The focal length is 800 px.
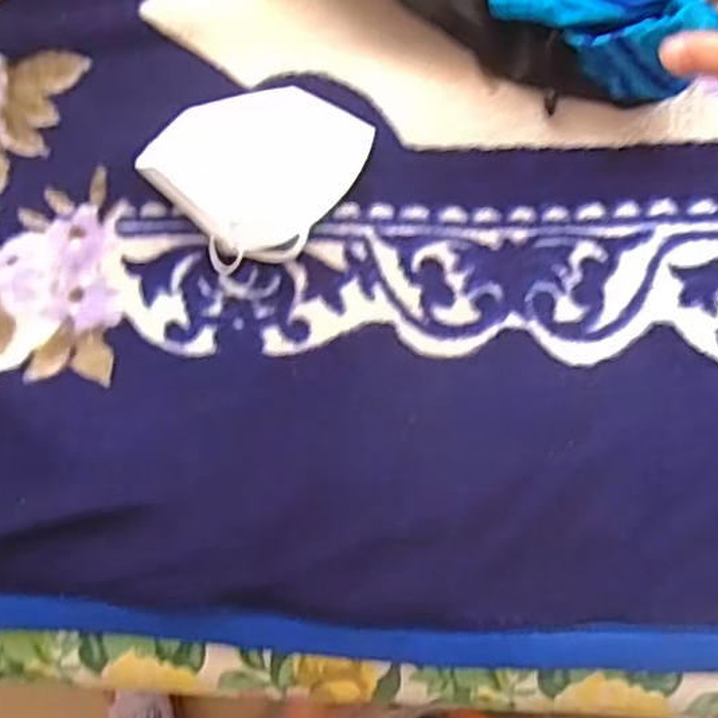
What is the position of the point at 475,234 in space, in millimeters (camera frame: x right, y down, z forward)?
(76, -81, 509)

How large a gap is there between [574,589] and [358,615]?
13.4 centimetres

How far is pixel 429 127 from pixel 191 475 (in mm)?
272

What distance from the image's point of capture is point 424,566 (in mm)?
497

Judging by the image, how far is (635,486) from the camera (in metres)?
0.48

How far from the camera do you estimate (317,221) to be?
0.51 m

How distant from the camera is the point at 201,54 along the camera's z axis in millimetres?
522

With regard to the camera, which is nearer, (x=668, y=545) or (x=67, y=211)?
(x=668, y=545)

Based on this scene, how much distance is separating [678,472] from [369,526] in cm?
19.3

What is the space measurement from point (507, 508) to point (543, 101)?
25.8cm

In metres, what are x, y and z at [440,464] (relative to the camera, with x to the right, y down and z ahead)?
(0.052, 0.066, 0.500)

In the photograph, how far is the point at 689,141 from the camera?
0.49 metres

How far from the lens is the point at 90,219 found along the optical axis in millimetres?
538

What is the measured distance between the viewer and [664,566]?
480mm

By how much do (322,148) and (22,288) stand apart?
217 millimetres

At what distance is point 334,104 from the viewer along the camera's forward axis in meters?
0.51

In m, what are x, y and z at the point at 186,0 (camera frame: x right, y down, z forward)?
(-0.114, -0.237, 0.524)

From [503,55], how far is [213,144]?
0.19 meters

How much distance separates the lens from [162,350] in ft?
1.74
